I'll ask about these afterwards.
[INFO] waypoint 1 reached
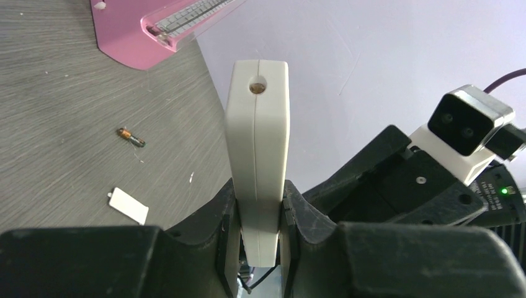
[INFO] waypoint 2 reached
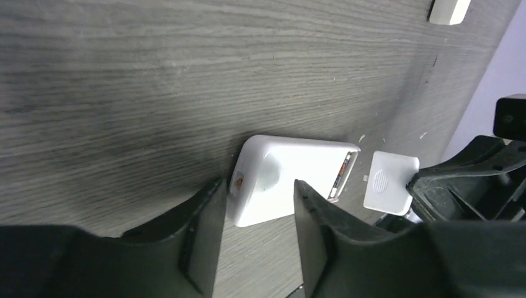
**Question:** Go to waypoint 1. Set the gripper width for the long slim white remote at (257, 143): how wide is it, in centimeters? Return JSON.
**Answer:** {"result_cm": 1.9}

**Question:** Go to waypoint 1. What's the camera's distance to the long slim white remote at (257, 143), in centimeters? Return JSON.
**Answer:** {"result_cm": 8.4}

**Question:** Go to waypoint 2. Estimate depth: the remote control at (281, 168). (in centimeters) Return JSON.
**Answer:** {"result_cm": 16.4}

